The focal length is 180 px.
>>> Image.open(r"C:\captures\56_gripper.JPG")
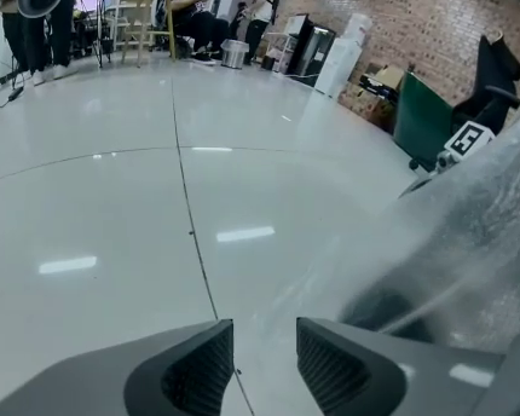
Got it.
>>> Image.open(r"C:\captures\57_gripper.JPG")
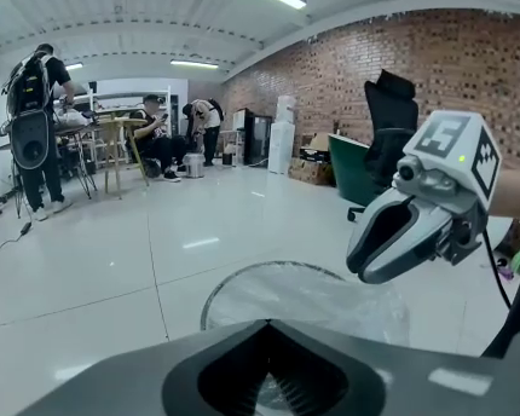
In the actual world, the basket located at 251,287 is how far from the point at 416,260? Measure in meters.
roughly 0.233 m
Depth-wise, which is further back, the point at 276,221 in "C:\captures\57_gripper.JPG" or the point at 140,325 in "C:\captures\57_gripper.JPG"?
the point at 276,221 in "C:\captures\57_gripper.JPG"
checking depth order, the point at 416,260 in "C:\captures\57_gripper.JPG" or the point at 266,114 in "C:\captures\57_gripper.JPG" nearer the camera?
the point at 416,260 in "C:\captures\57_gripper.JPG"
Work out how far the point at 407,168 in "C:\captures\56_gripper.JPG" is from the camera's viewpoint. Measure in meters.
roughly 0.901 m
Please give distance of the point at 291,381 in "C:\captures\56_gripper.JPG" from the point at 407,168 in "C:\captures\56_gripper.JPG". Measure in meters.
roughly 1.212 m
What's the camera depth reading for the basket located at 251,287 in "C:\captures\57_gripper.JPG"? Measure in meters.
roughly 0.277 m
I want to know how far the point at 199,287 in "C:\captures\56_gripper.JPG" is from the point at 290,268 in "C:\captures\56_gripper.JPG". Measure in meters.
roughly 0.119 m
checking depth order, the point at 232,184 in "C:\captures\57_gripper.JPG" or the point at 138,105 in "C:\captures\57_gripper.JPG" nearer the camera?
the point at 232,184 in "C:\captures\57_gripper.JPG"
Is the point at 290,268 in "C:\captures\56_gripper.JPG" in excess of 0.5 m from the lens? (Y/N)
N
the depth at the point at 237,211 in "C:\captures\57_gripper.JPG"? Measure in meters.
roughly 1.312 m
